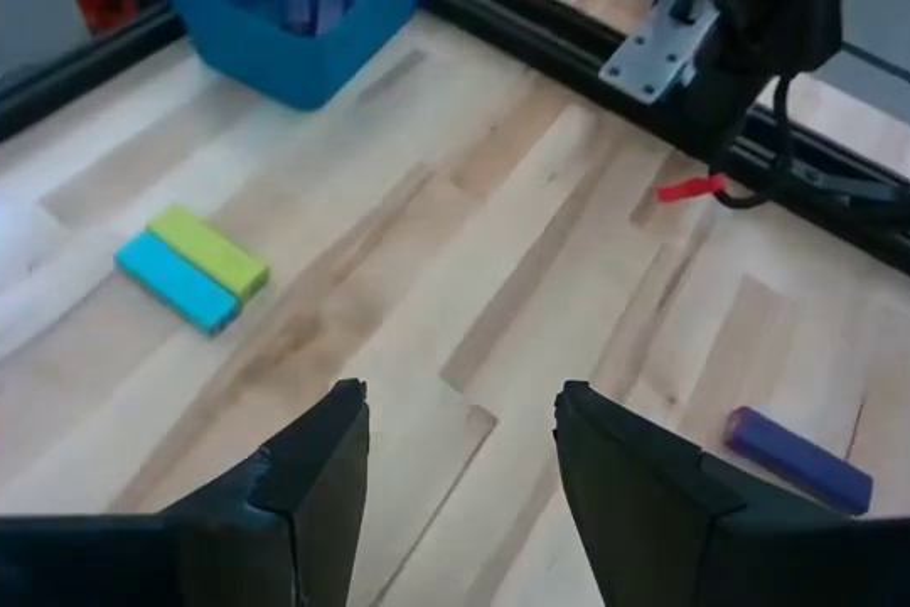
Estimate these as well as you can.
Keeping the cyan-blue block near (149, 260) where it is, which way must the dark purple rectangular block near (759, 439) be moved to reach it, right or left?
Left.
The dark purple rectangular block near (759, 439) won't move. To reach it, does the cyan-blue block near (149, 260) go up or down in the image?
Down.
